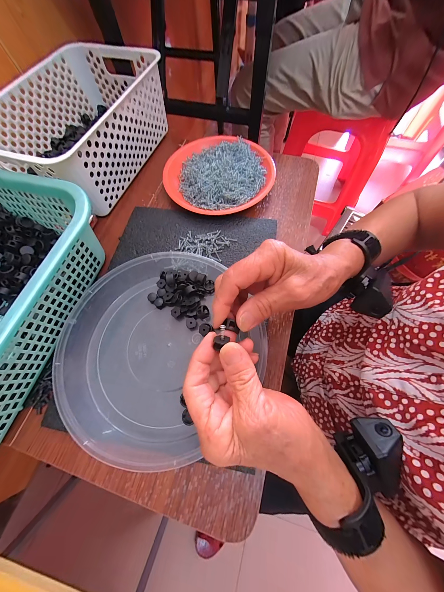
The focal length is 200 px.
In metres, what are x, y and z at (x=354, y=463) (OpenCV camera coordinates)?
(0.110, 0.140, 0.170)

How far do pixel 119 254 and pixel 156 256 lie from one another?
3.30 inches

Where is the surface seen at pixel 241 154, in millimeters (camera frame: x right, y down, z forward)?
(35, -253, 365)

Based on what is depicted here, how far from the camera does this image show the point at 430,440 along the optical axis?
0.542 feet

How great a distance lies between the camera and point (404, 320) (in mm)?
216

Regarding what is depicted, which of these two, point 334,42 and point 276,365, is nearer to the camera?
point 276,365

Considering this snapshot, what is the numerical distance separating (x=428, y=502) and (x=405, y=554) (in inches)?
1.99

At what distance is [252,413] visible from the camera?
0.450ft

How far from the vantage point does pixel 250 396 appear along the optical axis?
14.4cm

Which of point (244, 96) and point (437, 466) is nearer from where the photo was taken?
point (437, 466)

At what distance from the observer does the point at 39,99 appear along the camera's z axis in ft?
1.189

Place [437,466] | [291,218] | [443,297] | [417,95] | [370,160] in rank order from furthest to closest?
1. [370,160]
2. [417,95]
3. [291,218]
4. [443,297]
5. [437,466]

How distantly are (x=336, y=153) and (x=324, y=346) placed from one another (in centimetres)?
105.9

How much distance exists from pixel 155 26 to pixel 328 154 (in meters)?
0.828

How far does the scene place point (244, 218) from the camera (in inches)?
13.43

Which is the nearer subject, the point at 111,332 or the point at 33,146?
the point at 111,332

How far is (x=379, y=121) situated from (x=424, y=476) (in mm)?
786

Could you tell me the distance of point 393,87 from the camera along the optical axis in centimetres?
48.2

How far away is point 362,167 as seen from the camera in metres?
0.716

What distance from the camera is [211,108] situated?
510 mm

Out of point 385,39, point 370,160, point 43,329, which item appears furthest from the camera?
point 370,160

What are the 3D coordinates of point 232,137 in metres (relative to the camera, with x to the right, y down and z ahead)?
(0.019, -0.302, 0.390)

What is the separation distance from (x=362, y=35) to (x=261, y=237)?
1.753 ft
